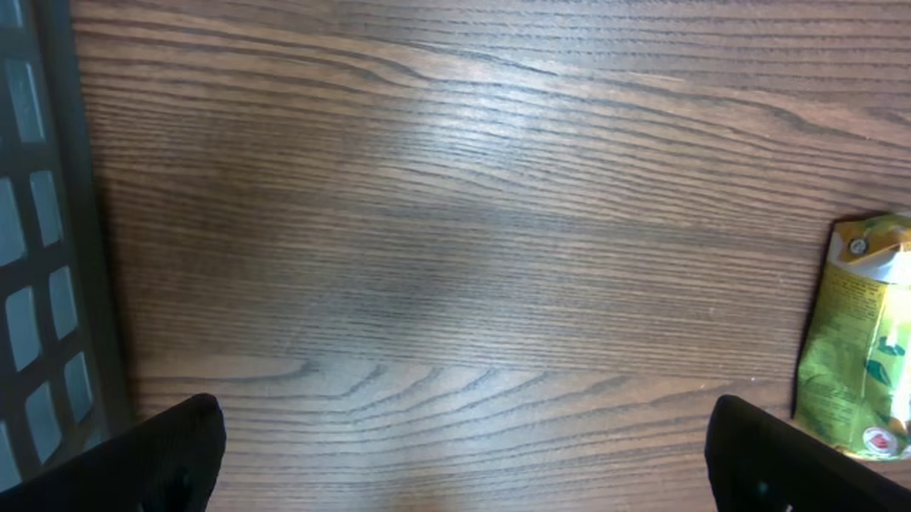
| the green packet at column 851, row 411 L/R of the fingertips | Right |
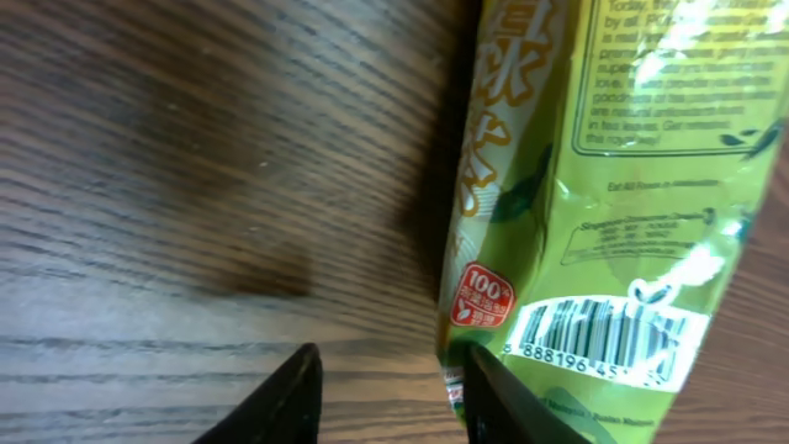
| the green packet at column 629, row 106 L/R of the fingertips | Right |
